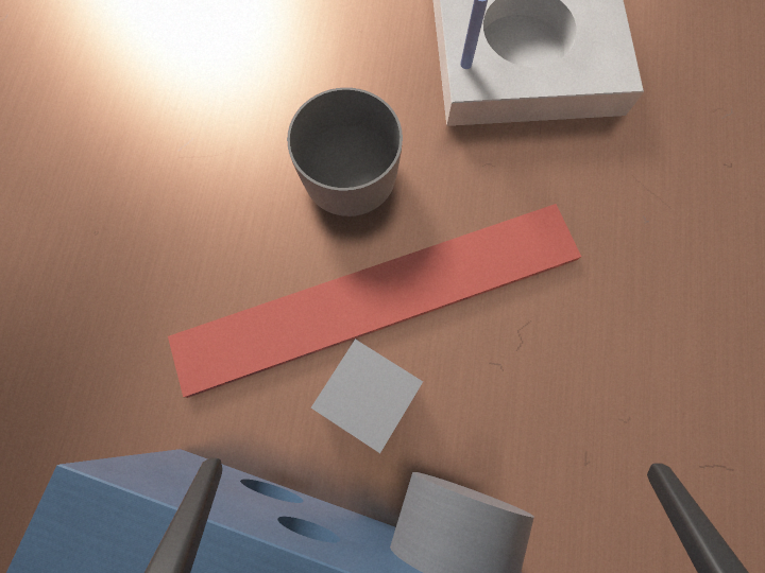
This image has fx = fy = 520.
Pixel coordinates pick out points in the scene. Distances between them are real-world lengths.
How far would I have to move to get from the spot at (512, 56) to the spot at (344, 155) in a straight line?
10.5 cm
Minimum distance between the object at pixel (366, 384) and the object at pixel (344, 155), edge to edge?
6.3 cm
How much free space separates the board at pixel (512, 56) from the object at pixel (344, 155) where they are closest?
3.1 cm
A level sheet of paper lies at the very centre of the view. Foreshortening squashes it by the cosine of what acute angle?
15°
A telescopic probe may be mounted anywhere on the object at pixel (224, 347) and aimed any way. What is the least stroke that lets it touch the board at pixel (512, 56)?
4.8 cm
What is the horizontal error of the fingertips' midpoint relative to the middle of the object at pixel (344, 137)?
13.3 cm
